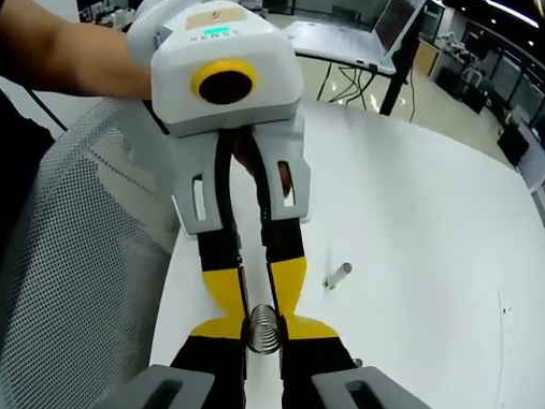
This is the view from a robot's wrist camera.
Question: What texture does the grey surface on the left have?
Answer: A perforated mesh of small holes

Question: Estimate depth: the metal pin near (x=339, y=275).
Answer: about 21 centimetres

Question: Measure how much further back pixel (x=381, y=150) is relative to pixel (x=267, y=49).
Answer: about 34 centimetres

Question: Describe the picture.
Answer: A hand-held white gripper with black and yellow fingers holds a metal spring over a white table, with a small metal pin nearby and an office in the background.

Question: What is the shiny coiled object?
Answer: It is a metal spring.

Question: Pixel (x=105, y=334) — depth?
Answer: about 17 centimetres

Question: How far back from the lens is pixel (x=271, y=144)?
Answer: about 13 centimetres

